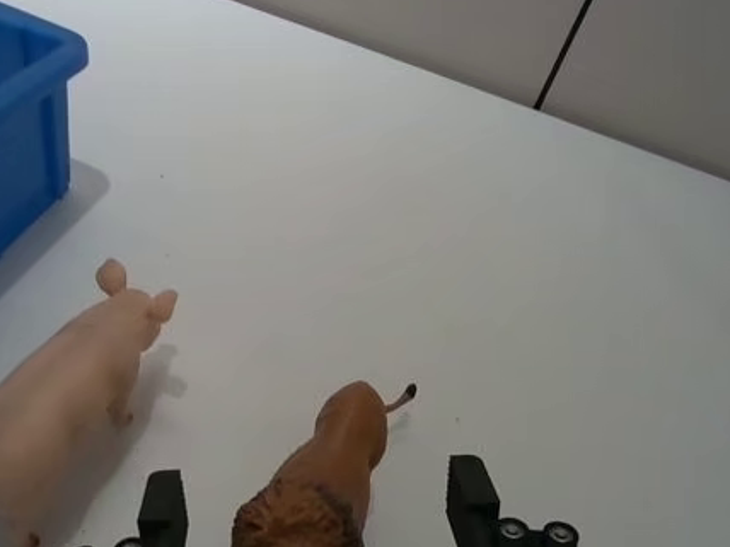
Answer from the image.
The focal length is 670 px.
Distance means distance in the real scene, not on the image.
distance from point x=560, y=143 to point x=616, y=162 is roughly 3.9 cm
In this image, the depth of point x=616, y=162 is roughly 46.6 cm.
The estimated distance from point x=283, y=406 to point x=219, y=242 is 9.4 cm.
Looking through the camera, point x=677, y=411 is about 30.6 cm away.
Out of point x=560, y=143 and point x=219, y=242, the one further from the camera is point x=560, y=143.
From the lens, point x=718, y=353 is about 34.5 cm away.
